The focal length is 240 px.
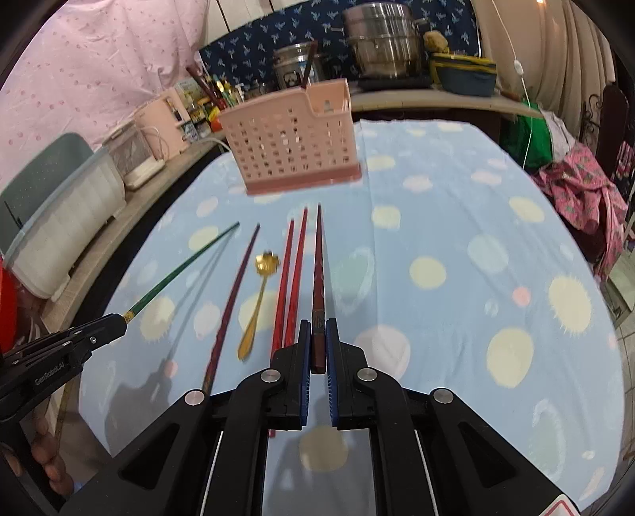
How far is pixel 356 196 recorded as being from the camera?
306 mm

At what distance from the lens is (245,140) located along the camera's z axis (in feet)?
1.019

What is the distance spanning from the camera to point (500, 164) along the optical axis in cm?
29.7

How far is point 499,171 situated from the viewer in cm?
28.4

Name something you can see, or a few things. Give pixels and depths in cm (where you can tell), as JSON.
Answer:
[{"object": "chair", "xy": [607, 126]}, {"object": "basket", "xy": [292, 145], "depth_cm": 30.7}, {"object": "dark red chopstick", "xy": [318, 270]}]

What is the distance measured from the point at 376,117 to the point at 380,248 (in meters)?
0.613

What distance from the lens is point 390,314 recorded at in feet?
0.624

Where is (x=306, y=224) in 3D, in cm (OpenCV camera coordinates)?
(-1.6, -5.1, 29.2)

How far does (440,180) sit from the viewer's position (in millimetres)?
292

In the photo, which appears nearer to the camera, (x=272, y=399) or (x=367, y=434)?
(x=272, y=399)

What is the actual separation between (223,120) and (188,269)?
21.5 centimetres

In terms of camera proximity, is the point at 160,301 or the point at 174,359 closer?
the point at 174,359

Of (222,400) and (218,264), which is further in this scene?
(218,264)

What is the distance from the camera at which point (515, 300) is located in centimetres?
16.2

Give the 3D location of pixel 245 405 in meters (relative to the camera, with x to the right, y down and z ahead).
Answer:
(-0.020, 0.038, 0.058)

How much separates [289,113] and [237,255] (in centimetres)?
19.5

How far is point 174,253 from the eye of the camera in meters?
0.329

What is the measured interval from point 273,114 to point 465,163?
0.296 metres
